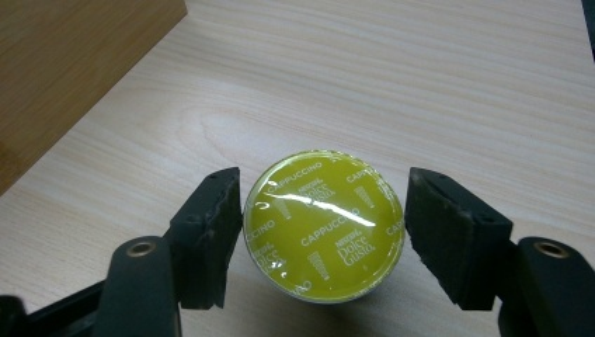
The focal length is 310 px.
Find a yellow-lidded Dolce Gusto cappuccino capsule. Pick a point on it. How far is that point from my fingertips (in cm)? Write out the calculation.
Where the fingertips would meet: pixel (321, 186), depth ≈ 11.2 cm
Yellow-lidded Dolce Gusto cappuccino capsule: pixel (324, 225), depth ≈ 8.3 cm
Forward = object depth - fingertip depth = 8.3 - 11.2 = -2.9 cm
Right of the fingertips ≈ -0.1 cm
Down from the fingertips ≈ 0.9 cm
Total distance = √(forward² + right² + down²) = √((-2.9)² + (-0.1)² + 0.9²) = 3.0 cm
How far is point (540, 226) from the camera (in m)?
0.138
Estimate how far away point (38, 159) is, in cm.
15.1
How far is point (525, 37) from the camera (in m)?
0.213
